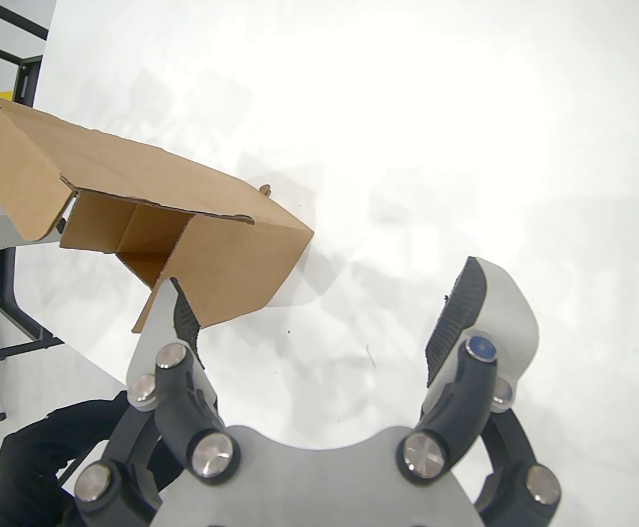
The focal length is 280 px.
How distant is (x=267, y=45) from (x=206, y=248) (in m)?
0.201

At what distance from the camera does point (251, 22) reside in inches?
9.15

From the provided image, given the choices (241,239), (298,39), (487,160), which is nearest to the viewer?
(241,239)

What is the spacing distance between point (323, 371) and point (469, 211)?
161mm

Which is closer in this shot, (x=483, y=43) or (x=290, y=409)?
(x=483, y=43)

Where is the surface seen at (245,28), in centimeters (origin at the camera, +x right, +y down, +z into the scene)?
(-6.6, -20.5, 23.5)

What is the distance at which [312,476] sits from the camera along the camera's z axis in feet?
0.186

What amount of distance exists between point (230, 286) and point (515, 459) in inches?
5.96

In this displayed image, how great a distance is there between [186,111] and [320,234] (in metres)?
0.183

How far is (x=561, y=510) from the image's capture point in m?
0.168

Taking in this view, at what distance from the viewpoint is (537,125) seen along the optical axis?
16.1 cm

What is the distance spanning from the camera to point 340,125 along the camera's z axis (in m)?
0.211

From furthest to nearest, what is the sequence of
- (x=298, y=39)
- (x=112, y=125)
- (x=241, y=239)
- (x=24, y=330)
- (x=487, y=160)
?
(x=24, y=330)
(x=112, y=125)
(x=298, y=39)
(x=487, y=160)
(x=241, y=239)

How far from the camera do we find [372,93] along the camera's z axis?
0.199 metres

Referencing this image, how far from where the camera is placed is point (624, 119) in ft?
0.465

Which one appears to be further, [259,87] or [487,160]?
[259,87]

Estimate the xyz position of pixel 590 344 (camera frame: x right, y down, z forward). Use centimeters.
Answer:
(16.2, 5.0, 15.8)

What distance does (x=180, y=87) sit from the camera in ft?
0.878

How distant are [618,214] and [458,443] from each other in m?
0.180

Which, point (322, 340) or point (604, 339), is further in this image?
point (322, 340)

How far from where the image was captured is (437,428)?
6.5 cm

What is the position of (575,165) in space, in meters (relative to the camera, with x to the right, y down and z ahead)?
(0.154, -0.058, 0.154)

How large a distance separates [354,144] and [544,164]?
12.5cm
